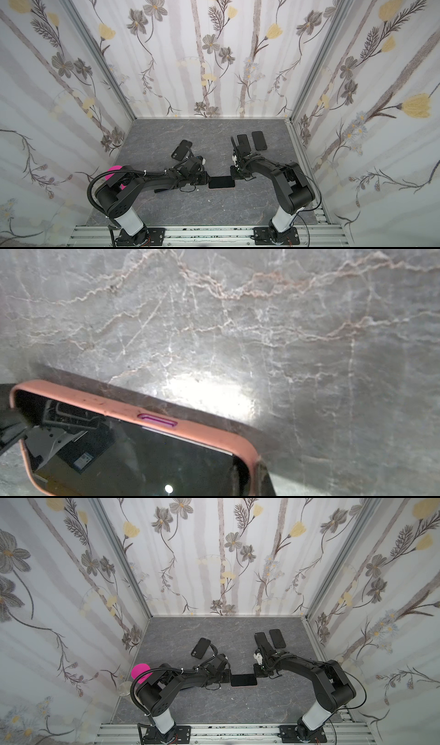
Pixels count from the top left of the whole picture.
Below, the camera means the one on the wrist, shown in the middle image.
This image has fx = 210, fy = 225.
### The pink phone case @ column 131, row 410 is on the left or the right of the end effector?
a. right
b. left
b.

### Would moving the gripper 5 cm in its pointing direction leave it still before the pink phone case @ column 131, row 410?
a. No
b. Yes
a.

